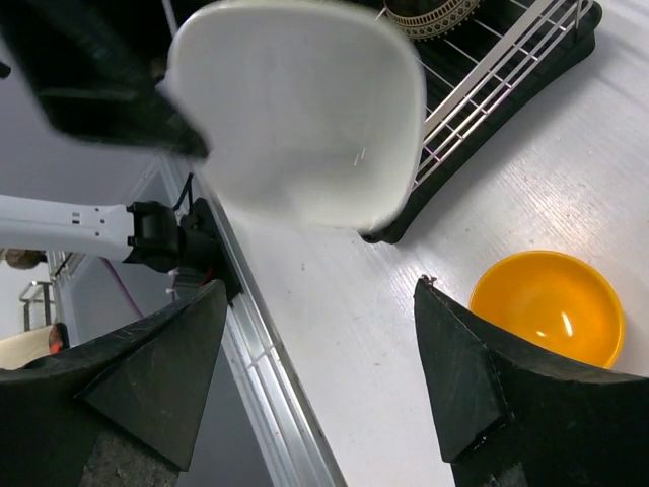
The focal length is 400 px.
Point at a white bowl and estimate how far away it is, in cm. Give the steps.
Location: (302, 93)
Opposite edges: (176, 99), (422, 124)
Apparent size = sqrt((422 - 176)^2 + (124 - 99)^2) = 247 px
Physical size: about 9.9 cm
Distance from the camera = focal length * physical size / apparent size = 400 * 9.9 / 247 = 16.0 cm
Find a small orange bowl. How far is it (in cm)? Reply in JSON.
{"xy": [544, 296], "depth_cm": 34.6}
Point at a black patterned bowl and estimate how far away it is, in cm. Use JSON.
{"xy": [424, 19], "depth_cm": 38.7}
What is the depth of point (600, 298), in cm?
30.6
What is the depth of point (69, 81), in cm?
17.7
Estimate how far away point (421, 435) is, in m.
0.409
